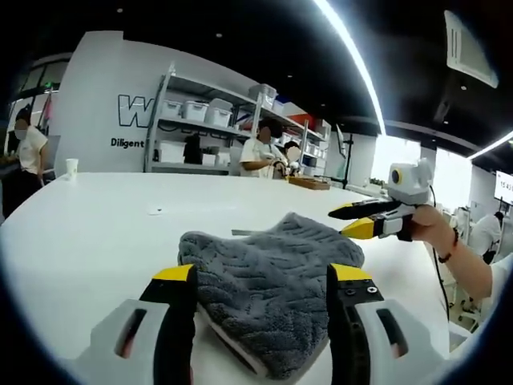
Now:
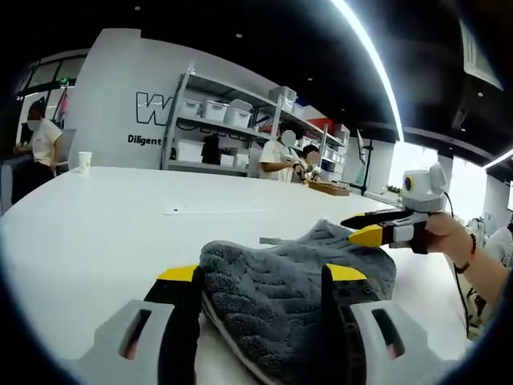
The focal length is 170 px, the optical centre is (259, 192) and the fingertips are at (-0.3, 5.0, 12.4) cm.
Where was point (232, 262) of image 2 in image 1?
[204, 248]
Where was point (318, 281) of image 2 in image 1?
[280, 265]
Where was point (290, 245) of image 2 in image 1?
[258, 235]
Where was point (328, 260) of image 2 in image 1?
[291, 247]
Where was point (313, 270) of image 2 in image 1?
[275, 255]
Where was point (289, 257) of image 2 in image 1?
[256, 246]
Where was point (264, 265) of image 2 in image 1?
[232, 251]
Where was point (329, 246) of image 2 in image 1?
[295, 236]
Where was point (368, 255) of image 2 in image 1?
[332, 242]
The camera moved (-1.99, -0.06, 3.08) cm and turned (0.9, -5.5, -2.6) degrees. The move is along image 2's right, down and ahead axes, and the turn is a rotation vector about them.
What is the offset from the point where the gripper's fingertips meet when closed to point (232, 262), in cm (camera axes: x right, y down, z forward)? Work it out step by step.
Same point in image 1: (204, 248)
Lens distortion: small
Corrected for the turn = (204, 248) rotated by (-0.9, 5.5, 2.6) degrees = (219, 247)
Disparity in y = 247 - 262 = -15 px
Pixels from centre = 247 - 192 = 55 px
Depth = (focal length * move down - pixels from centre * move ahead) / disparity = (170 * (-0.06) - 55 * 3.08) / (-15) = (-10.2 - 169.4) / (-15) = -179.6 / (-15) = 12.0 cm
Right of the camera ~ -2.0 cm
Down from the camera ~ 5.3 cm
From the fingertips = (right, down, depth) - fingertips = (-2.0, 5.3, 12.0) - (-0.3, 5.0, 12.4) = (-1.7, 0.3, -0.4) cm
Would closing now pinch that exact spot? yes
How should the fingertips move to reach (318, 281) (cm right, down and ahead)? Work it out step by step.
Same point in image 1: (280, 265)
Lens distortion: too large to triangulate
Depth by eye ~ 13.4 cm
Right of the camera ~ 5.4 cm
Down from the camera ~ 8.3 cm
From the fingertips = (right, down, depth) - fingertips = (5.4, 8.3, 13.4) - (-0.3, 5.0, 12.4) = (5.7, 3.3, 1.0) cm
Would closing now pinch that exact spot? no
